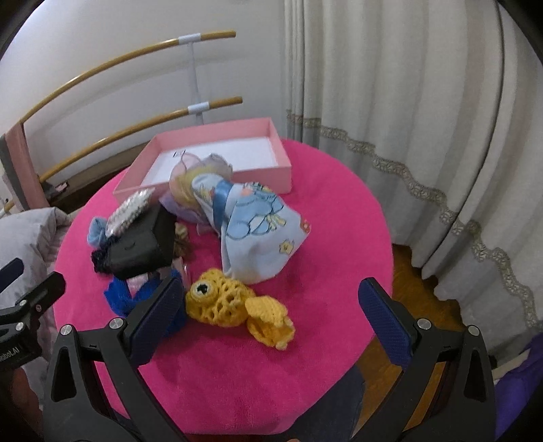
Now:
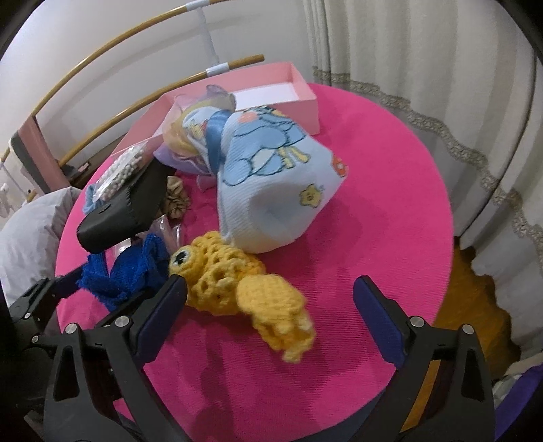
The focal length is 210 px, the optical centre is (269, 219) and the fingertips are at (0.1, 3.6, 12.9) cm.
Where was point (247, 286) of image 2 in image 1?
[252, 302]
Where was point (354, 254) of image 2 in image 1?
[315, 285]
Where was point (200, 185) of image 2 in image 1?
[198, 232]
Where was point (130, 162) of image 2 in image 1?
[139, 204]
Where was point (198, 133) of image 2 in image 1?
[206, 195]
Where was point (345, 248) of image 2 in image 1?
[309, 280]
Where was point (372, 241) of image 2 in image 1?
[328, 275]
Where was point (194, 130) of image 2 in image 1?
[203, 193]
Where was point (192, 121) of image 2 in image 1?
[201, 185]
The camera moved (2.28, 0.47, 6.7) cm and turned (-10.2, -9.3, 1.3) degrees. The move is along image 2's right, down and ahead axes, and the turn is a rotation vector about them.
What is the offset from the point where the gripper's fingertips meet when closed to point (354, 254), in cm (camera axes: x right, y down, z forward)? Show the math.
Same point in image 1: (315, 285)
Lens distortion: small
Corrected for the turn = (315, 285) rotated by (10.2, 9.3, -1.3) degrees = (351, 246)
Shift in y = 246 - 254 = -8 px, too small to triangulate
Estimated depth ≈ 14.2 cm
Right of the camera ≈ 6.1 cm
Down from the camera ≈ 2.5 cm
From the fingertips = (right, down, depth) - fingertips = (6.1, 2.5, 14.2) - (0.1, 3.6, 12.9) = (6.0, -1.1, 1.3) cm
Is that point where the fingertips would close? no
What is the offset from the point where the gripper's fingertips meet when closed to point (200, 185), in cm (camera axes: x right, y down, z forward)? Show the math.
Same point in image 1: (198, 232)
Lens distortion: small
Corrected for the turn = (198, 232) rotated by (10.2, 9.3, -1.3) degrees = (234, 196)
Shift in x = 234 - 200 = 34 px
Pixels from centre = 234 - 269 = -35 px
Depth = (focal length * move right - pixels from centre * move ahead) / shift = (210 * 2.28 - (-35) * 6.7) / 34 = (478.8 - (-234.5)) / 34 = 713.3 / 34 = 21.0 cm
Right of the camera ≈ -7.3 cm
Down from the camera ≈ -3.5 cm
From the fingertips = (right, down, depth) - fingertips = (-7.3, -3.5, 21.0) - (0.1, 3.6, 12.9) = (-7.4, -7.1, 8.1) cm
Is that point where the fingertips would close? no
